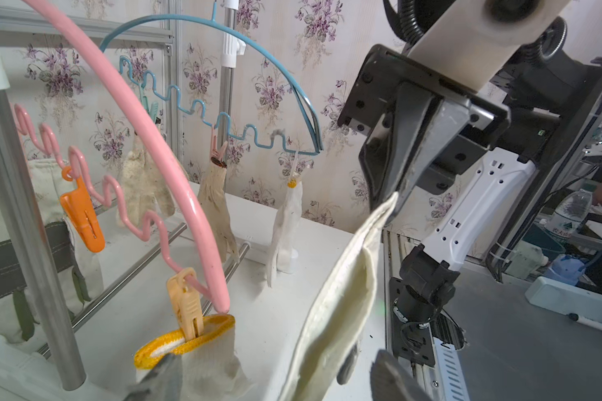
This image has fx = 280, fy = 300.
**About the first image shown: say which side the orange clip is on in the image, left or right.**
left

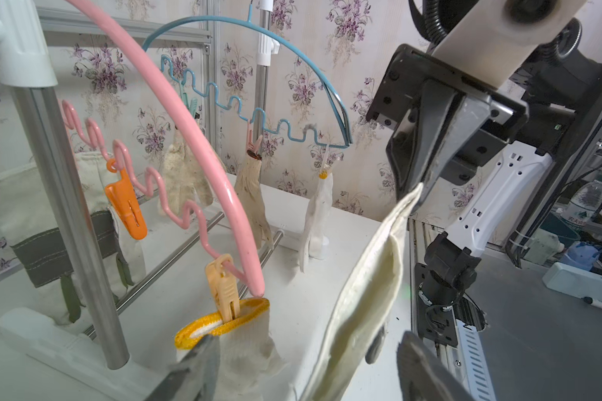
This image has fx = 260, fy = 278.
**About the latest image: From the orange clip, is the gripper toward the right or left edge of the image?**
right

